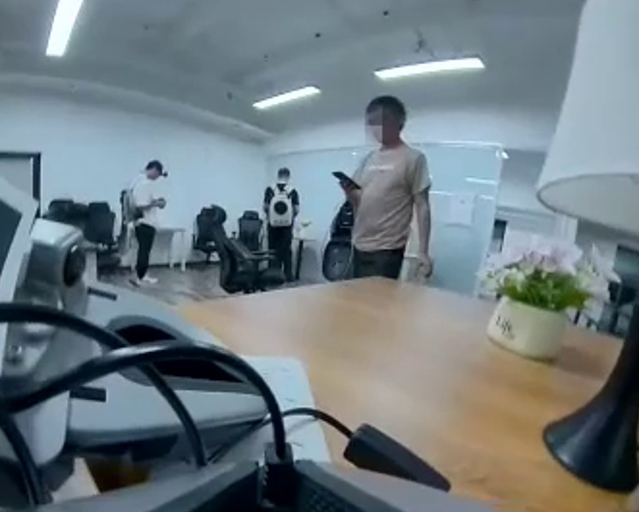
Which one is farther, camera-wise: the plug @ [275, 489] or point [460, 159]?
Point [460, 159]
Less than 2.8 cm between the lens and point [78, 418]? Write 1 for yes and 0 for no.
0
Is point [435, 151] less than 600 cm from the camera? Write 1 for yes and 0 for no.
1
